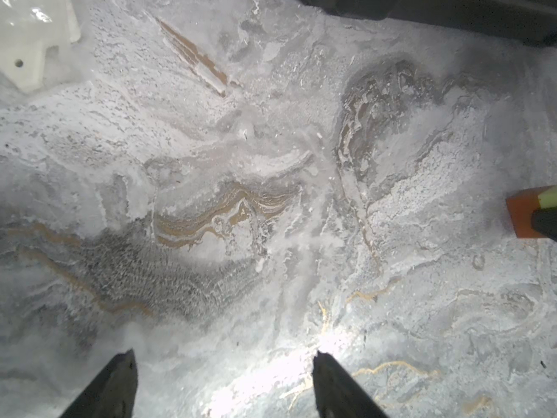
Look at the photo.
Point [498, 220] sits 26.0 cm from the camera.
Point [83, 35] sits 12.2 cm from the camera.
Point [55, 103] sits 11.3 cm from the camera.
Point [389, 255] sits 20.1 cm from the camera.
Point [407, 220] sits 21.2 cm from the camera.
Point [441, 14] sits 22.6 cm from the camera.
